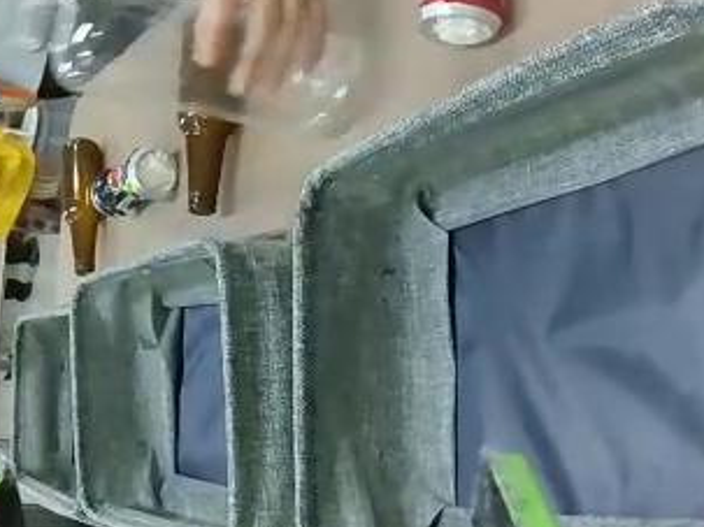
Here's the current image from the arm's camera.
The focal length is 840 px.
1. I want to know how far the spot at pixel x=56, y=467 is from the camera.
101.8 centimeters
2. I'm trying to figure out how much farther back the spot at pixel x=63, y=453 is than the spot at pixel x=526, y=172. Any idea?
58.9 centimeters
3. Any idea how far the spot at pixel x=56, y=467 is from the spot at pixel x=642, y=149?
88.1 centimeters
